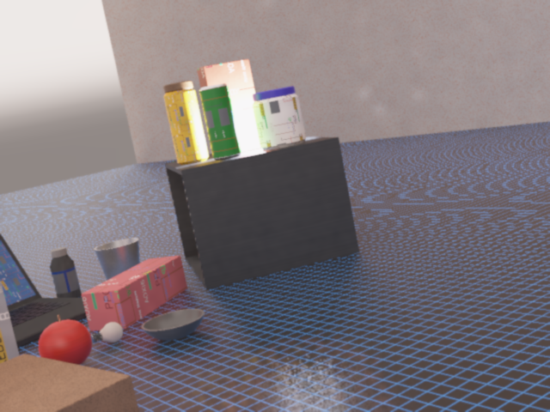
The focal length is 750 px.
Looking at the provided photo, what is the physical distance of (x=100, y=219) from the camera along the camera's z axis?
8.946ft

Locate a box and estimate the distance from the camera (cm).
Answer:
(134, 293), 120.7 cm

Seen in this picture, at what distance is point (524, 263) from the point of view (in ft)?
3.61

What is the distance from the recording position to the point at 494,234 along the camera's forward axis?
1.32 m

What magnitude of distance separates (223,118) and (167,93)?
13.6 cm

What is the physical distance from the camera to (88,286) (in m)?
1.56

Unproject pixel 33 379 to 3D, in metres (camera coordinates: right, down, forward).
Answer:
(-0.274, 0.197, 0.853)

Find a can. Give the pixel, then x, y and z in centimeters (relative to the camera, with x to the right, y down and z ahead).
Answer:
(220, 121), at (-9.8, -15.2, 134.6)

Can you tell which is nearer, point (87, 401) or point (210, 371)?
point (87, 401)

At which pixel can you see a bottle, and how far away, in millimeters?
[64,275], 1459 millimeters

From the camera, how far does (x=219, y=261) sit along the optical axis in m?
1.33

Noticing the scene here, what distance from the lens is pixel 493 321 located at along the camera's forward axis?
2.914ft

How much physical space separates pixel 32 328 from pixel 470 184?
1132mm

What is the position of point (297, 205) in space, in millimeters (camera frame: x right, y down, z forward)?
(41, -1, 1351)

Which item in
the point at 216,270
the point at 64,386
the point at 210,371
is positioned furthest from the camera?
the point at 216,270

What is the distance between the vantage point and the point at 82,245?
2.15m

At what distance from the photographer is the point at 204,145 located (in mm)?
1422

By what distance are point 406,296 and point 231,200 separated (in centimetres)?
39.7

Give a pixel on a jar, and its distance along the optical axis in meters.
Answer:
(278, 118), 1.360 meters

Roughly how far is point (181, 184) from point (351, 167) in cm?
129.4

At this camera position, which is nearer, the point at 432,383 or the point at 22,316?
the point at 432,383
